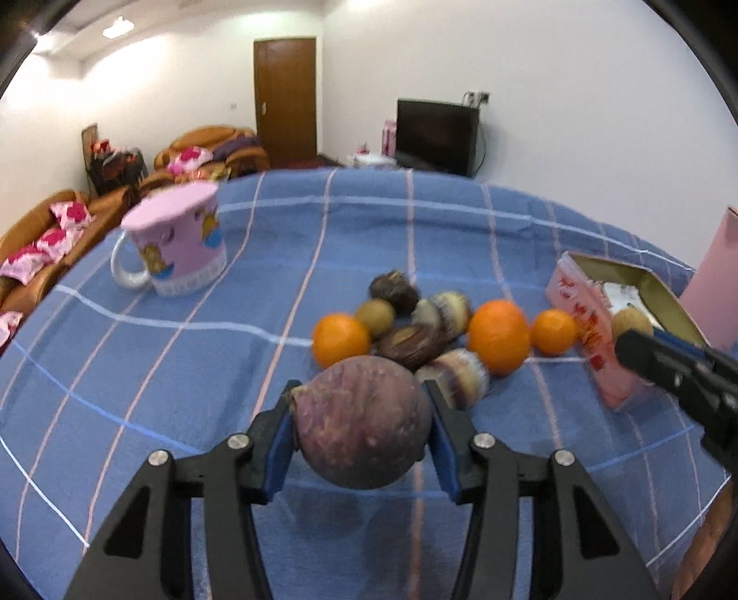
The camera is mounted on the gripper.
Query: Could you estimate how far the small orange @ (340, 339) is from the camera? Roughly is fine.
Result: 6 inches
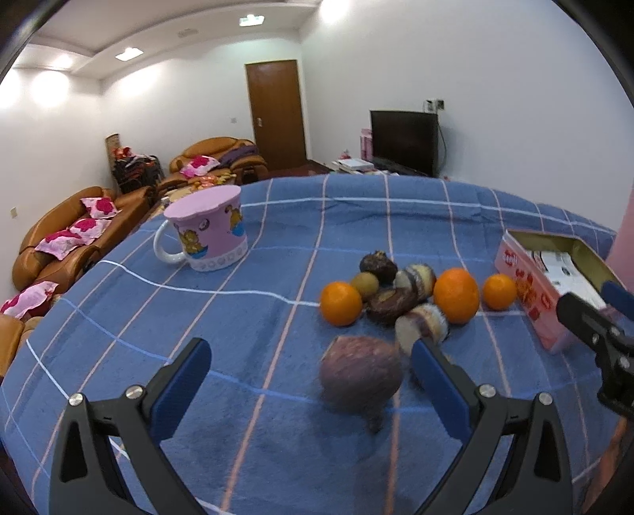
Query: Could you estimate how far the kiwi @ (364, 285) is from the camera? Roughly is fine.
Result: 8 inches
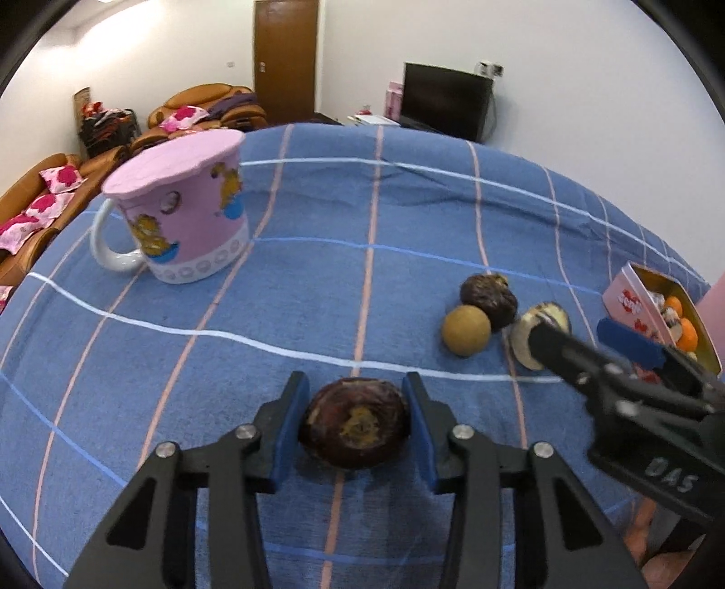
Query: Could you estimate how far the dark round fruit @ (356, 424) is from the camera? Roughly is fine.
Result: 4 inches
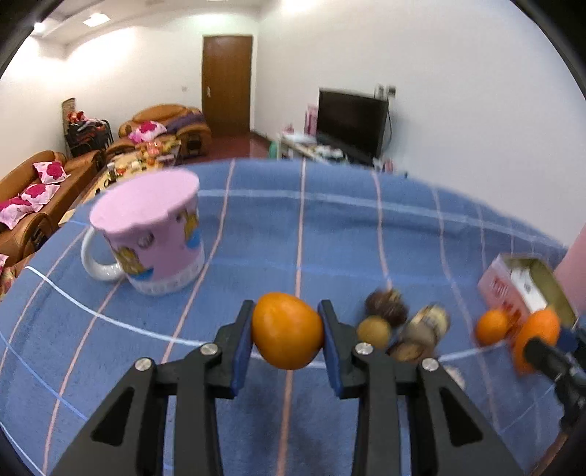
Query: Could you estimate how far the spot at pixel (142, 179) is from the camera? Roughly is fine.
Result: 7 inches
